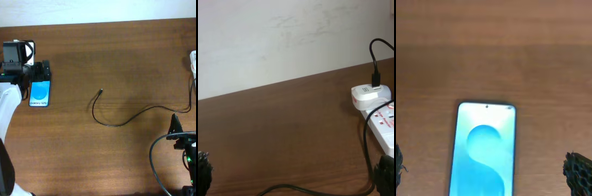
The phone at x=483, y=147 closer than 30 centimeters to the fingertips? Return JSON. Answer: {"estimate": true}
